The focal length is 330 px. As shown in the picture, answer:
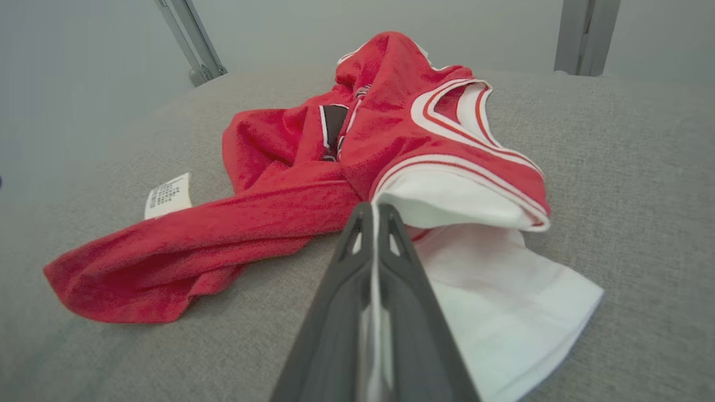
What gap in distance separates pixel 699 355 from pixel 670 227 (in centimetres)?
6.4

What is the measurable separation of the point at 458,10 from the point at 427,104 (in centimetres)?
44.1

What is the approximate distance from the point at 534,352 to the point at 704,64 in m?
0.577

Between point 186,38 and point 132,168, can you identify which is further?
point 186,38

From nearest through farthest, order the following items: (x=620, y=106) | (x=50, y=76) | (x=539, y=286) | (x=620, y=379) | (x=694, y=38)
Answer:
(x=620, y=379) < (x=539, y=286) < (x=620, y=106) < (x=694, y=38) < (x=50, y=76)

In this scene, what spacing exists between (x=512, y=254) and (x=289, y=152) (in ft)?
0.512

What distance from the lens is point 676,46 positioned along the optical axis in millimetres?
434

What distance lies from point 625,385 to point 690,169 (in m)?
0.139

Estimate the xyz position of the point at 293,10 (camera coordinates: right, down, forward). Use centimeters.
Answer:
(-15.3, -45.3, 75.9)

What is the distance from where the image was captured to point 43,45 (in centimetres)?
71.9

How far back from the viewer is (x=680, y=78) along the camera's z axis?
0.455 m

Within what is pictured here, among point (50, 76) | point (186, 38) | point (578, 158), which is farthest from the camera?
point (186, 38)

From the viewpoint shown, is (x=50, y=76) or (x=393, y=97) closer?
(x=393, y=97)

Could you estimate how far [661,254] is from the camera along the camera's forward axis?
0.479 feet

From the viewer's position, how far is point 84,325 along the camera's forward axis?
0.672 ft

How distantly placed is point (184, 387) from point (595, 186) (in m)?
0.239

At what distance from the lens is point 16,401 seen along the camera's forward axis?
7.24 inches

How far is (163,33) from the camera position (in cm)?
93.0

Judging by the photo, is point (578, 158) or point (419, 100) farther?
point (419, 100)

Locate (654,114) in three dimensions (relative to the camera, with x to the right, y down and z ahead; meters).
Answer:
(0.211, -0.061, 0.222)

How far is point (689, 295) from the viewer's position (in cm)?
13.1

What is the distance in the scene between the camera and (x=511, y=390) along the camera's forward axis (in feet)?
0.395

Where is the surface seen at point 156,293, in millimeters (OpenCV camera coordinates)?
(-115, 53, 191)
